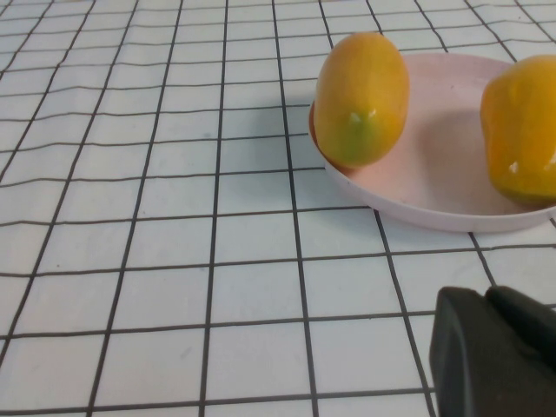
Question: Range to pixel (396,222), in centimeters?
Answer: 30.0 cm

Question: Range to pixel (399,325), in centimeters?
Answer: 25.1 cm

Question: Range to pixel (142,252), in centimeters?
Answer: 29.9 cm

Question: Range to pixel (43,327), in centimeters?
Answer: 26.6 cm

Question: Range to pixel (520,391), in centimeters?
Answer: 7.2 cm

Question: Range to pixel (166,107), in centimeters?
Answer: 41.3 cm

